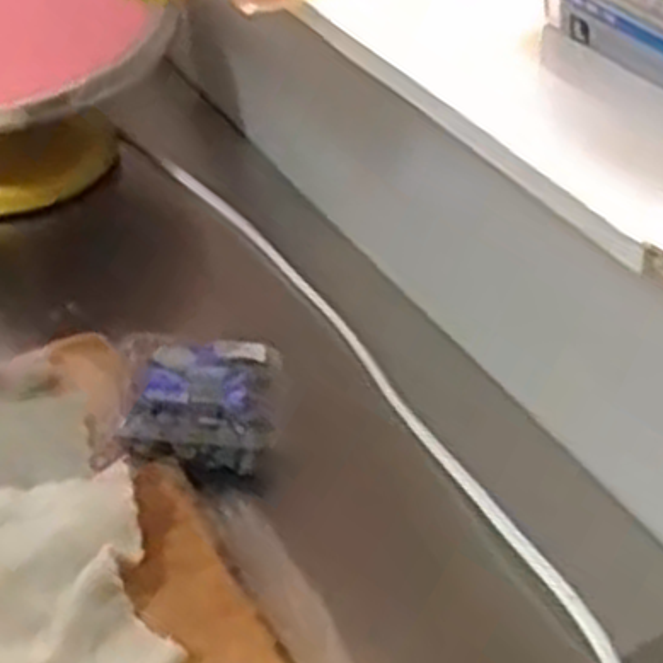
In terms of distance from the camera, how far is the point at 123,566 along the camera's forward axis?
68.2cm

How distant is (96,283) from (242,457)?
1.187 feet

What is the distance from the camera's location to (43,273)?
1.09 m

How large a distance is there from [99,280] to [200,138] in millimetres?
149

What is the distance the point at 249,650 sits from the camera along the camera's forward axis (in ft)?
2.18

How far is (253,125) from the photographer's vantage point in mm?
1092

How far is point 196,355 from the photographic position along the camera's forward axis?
0.79 m

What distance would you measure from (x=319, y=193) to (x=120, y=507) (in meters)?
0.40

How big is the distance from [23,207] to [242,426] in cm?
39.1

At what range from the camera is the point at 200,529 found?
0.74m

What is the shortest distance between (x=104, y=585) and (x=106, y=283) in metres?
0.46

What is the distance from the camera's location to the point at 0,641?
0.67 meters

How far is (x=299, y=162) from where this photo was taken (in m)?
1.04

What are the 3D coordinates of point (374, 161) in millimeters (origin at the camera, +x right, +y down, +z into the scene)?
(29, -118, 902)

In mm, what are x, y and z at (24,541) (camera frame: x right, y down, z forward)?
(-160, 109, 695)

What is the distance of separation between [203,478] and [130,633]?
0.15 metres

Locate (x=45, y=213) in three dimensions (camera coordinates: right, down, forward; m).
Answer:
(-0.236, -0.097, 1.081)

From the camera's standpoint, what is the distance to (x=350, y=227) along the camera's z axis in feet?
3.16
